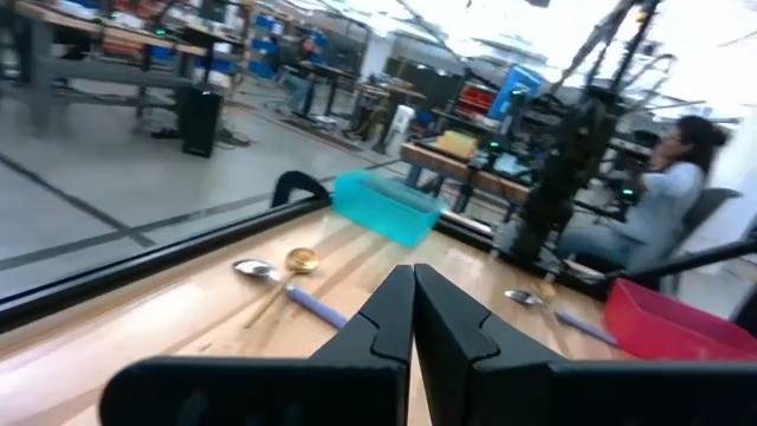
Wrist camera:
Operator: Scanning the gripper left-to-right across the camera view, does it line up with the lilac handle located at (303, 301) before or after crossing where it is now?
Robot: Before.
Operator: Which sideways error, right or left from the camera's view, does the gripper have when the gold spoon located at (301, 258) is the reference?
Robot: Right.
